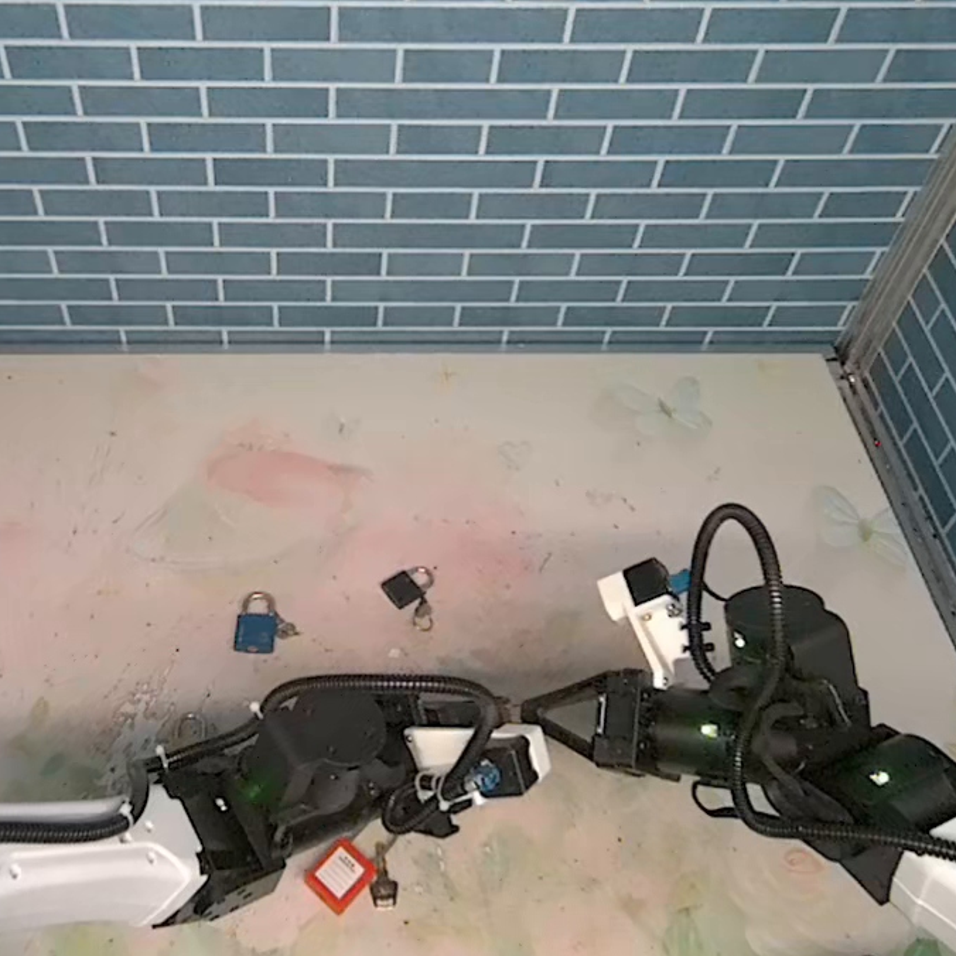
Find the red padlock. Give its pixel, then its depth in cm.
(341, 876), 83.9 cm
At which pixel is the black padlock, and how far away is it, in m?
(403, 589), 1.023 m
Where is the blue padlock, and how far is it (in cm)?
(255, 628), 99.2 cm
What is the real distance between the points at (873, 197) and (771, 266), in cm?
12.3
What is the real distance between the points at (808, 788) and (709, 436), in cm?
62.7
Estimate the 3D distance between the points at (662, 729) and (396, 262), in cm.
64.9
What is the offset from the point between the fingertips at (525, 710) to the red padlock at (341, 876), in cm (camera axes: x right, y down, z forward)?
-13.4, 15.2, 7.5
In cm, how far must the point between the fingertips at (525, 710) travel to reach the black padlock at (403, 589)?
27.4
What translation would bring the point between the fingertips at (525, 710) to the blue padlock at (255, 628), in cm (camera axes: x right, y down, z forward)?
-21.3, -2.0, 22.8
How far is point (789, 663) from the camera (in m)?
0.606
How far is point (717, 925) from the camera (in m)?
0.832
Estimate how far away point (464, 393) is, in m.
1.222
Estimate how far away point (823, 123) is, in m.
1.047
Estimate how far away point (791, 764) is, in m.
0.606
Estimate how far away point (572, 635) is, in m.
0.995
